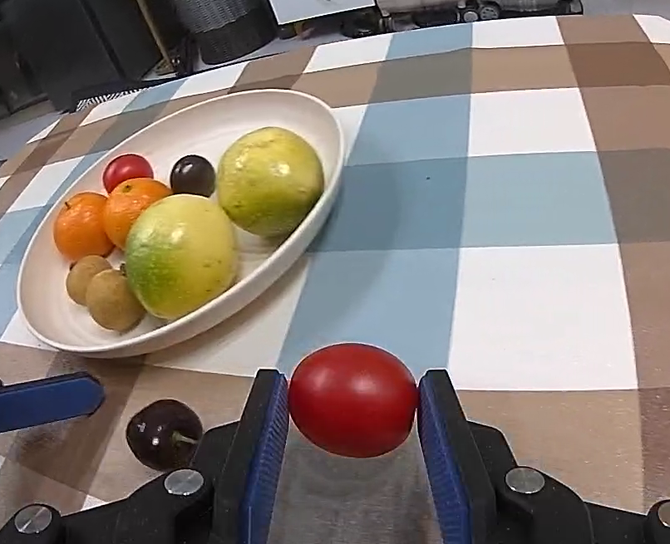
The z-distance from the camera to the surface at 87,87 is 204 cm.
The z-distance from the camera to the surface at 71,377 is 19 cm.
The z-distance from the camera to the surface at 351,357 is 12 cm.
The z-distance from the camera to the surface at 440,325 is 18 cm.
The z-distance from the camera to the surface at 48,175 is 41 cm.
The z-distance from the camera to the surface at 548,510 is 7 cm.
